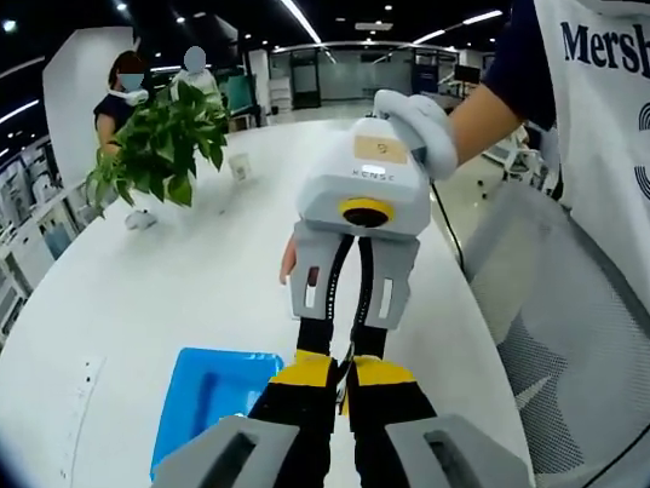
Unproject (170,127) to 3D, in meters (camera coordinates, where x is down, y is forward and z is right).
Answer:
(-0.226, 0.399, -0.309)

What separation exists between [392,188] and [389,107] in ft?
0.190

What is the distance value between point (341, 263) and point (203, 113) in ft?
1.704

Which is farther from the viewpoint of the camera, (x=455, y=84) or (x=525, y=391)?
(x=455, y=84)

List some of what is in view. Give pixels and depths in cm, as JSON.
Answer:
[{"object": "white table", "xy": [179, 279], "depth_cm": 41.1}, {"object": "blue container", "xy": [208, 405], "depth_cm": 22.8}]

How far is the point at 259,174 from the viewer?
0.787 meters

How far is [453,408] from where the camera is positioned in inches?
7.98

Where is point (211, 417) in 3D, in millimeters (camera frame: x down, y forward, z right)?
(191, 216, -129)

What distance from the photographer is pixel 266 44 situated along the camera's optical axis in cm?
460.1

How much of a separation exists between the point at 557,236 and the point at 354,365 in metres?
0.300

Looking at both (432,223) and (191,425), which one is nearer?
(191,425)

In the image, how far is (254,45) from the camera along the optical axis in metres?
4.481

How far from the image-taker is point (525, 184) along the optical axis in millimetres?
270

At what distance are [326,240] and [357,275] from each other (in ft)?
0.744

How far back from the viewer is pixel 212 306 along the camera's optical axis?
356 mm

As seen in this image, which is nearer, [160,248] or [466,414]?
[466,414]

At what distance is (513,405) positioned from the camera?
18.2 cm

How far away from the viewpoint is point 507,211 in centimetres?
30.1
